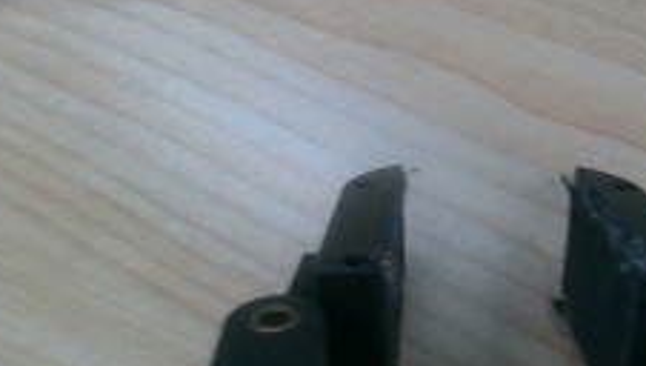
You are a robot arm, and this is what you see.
If you measured from the camera, would pixel (587, 318) or pixel (430, 12) be closer?
=> pixel (587, 318)
distance from pixel (518, 90) to pixel (312, 4) in inches? No need to be exact.
=> 2
Guess how far pixel (435, 213) is from the lens. (in inches) No need to be exact.
=> 5
Quick check: how far is pixel (587, 318) from pixel (430, 12) in inches? No need to be exact.
=> 3
Report the depth value at pixel (627, 107). (in inches) No need to be exact.
=> 5
I'm checking: pixel (204, 84) further than 9 inches from the camera?
=> no
Depth estimate for pixel (518, 90), please. (in inches) No need to be exact.
=> 5
